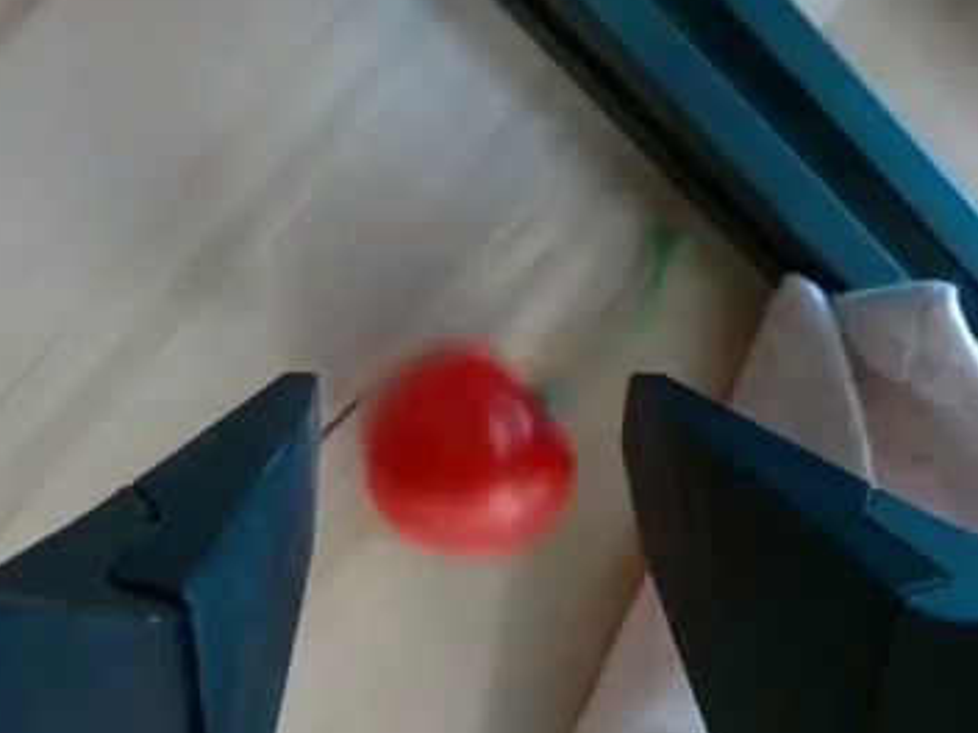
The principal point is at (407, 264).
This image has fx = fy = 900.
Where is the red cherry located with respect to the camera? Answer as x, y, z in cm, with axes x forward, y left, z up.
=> (11.3, -0.8, -2.5)
